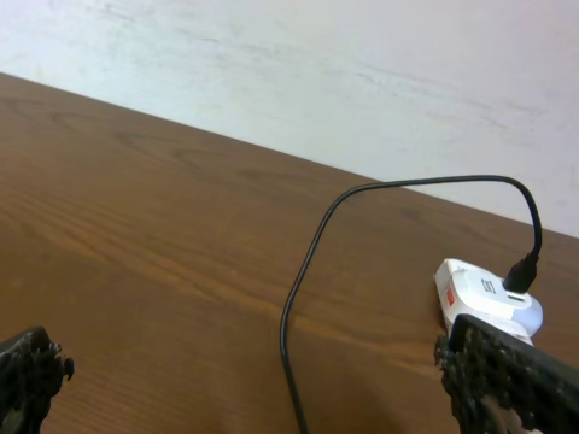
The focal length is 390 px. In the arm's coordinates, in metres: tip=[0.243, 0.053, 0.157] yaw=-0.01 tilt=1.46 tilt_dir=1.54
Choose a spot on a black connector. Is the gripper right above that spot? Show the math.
Black connector: pixel (522, 275)
Going straight down, the gripper lands: below the picture
Gap right in the picture ~ 0.245 m
Gap up in the picture ~ 0.181 m
Picture right, in the arm's axes = (cos(yaw), sin(yaw)) = (cos(-0.01), sin(-0.01)) = (1.000, -0.010)
Picture up, in the arm's axes = (-sin(yaw), cos(yaw)) = (0.010, 1.000)
Move = gap right * picture right + gap up * picture up = 0.245 * (1.000, -0.010) + 0.181 * (0.010, 1.000) = (0.247, 0.179) m
Goal = tip + move = (0.243, 0.053) + (0.247, 0.179) = (0.490, 0.232) m
Distance to move = sqrt(0.247**2 + 0.179**2) = 0.305 m
Lined up (within 0.02 m)? 0.305 >= 0.02, so no
